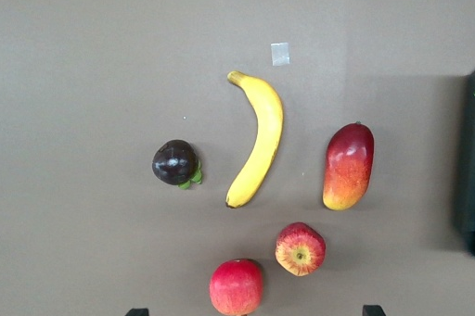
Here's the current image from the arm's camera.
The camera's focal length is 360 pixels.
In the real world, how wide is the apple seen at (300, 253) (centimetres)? Around 7 cm, I'd say.
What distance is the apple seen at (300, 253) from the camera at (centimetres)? Its depth is about 48 cm.
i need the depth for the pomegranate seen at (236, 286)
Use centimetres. That's 49 cm.
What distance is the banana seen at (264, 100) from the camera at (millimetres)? The depth is 485 mm.
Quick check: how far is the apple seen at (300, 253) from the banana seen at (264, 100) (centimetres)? Straight line: 21 cm.
